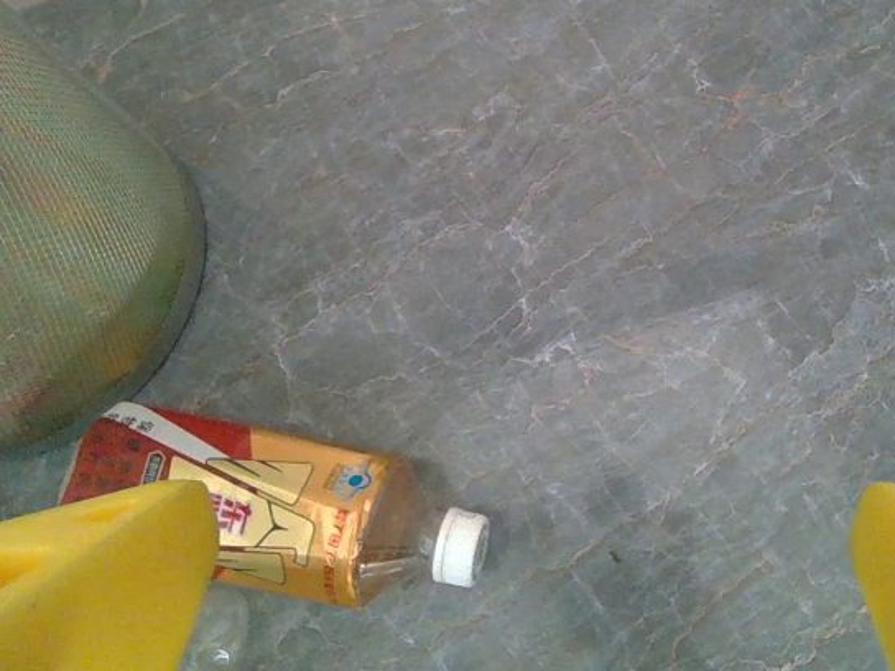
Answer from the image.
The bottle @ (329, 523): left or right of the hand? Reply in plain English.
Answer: For alignment with the bottle @ (329, 523), the direction of travel is left.
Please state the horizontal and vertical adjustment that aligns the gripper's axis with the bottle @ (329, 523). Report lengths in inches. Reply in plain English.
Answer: The sideways and vertical offset from the gripper's axis to the bottle @ (329, 523) is 3.2 in to the left and 5.2 in down.
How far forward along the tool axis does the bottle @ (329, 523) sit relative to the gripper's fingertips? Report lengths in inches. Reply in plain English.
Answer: Depth-wise, along the approach, the bottle @ (329, 523) lies in front of the fingers by 4.7 in.
